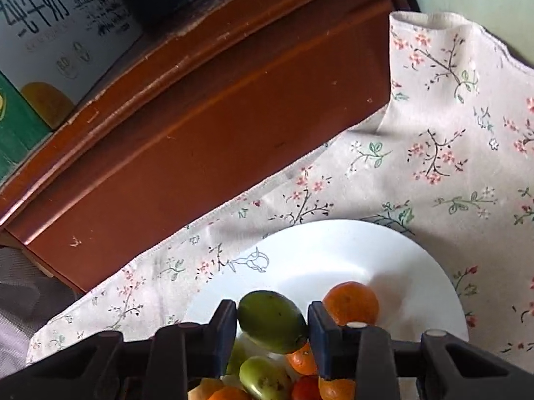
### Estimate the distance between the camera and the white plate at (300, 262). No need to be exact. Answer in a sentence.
From the viewpoint of this photo, the white plate at (300, 262) is 10 inches away.

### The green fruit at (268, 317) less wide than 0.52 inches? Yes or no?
No

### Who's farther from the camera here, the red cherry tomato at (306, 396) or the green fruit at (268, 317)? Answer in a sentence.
In this photo, of the red cherry tomato at (306, 396) and the green fruit at (268, 317), the more distant one is the red cherry tomato.

